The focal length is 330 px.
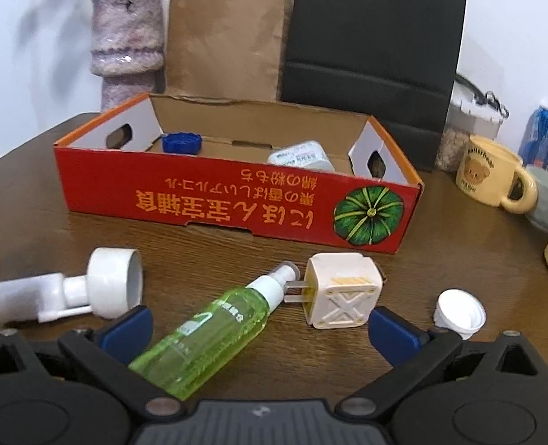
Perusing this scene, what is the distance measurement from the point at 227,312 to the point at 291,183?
12.1 centimetres

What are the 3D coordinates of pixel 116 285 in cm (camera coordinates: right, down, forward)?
(-9.1, 3.6, 17.4)

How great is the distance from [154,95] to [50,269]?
317mm

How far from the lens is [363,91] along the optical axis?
0.453m

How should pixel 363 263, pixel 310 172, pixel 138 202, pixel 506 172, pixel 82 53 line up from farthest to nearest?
1. pixel 82 53
2. pixel 506 172
3. pixel 138 202
4. pixel 310 172
5. pixel 363 263

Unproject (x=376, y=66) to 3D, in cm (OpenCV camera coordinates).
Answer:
(15.0, -22.8, 43.1)

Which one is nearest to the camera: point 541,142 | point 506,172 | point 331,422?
point 331,422

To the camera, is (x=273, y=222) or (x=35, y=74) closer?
(x=273, y=222)

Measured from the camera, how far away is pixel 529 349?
6.8 centimetres

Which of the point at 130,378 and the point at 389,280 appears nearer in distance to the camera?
the point at 130,378

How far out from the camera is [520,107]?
512 millimetres

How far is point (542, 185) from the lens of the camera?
355 mm

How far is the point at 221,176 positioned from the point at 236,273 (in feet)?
0.252

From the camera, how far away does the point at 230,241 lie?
28.4 cm

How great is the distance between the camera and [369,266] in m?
0.209

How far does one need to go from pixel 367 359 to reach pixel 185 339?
0.114 meters

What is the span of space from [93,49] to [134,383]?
579 mm

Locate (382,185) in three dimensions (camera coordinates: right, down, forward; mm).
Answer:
(86, -29, 253)

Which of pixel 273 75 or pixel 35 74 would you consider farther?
pixel 35 74

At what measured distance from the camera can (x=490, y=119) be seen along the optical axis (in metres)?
0.434

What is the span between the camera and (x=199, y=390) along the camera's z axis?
0.164 m

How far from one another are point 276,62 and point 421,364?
509 mm

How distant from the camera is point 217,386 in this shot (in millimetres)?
168
